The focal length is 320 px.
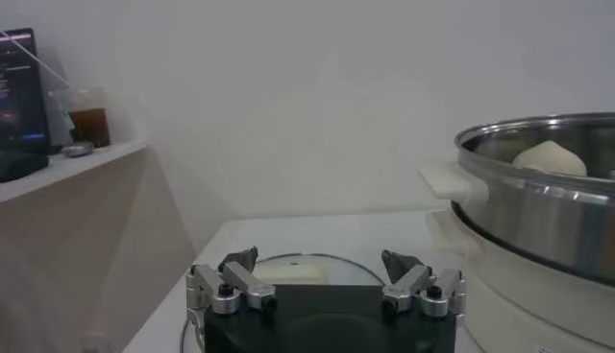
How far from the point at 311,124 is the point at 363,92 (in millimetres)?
124

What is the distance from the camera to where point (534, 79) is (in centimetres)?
59.6

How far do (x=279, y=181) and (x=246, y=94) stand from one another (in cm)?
20.1

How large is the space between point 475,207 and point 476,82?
413 millimetres

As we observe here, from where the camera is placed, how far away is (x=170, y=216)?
77.5cm

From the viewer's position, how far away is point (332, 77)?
0.634 meters

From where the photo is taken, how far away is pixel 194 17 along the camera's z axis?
0.629 metres

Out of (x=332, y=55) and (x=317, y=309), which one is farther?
(x=332, y=55)

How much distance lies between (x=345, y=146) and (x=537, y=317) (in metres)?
0.465

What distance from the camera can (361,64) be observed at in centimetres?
62.1

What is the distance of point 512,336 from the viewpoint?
286 millimetres

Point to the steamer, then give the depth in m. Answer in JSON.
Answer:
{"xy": [548, 225], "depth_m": 0.232}

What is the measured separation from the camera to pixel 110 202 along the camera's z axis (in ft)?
2.569

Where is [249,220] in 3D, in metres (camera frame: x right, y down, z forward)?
(-0.138, 0.097, 0.733)

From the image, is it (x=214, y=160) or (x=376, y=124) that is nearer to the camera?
(x=376, y=124)

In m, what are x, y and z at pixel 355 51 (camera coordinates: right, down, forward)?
(0.090, -0.248, 0.615)

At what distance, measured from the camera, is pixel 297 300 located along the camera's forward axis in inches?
6.03
